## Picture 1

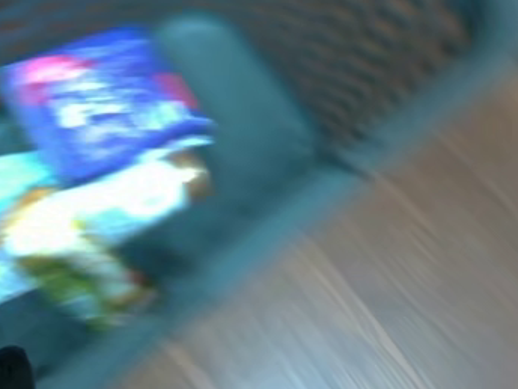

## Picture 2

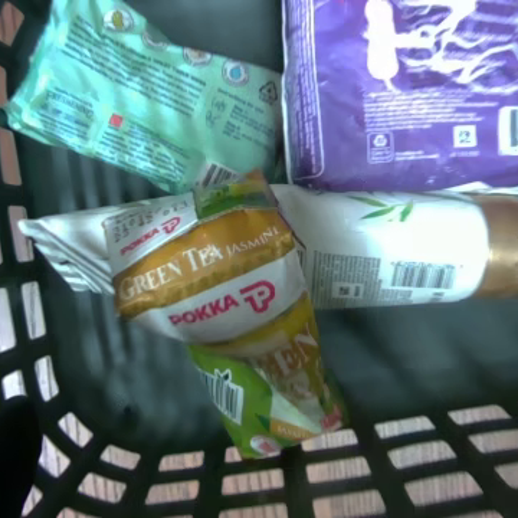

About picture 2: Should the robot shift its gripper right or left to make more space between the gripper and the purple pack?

Left

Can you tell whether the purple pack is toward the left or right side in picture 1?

Left

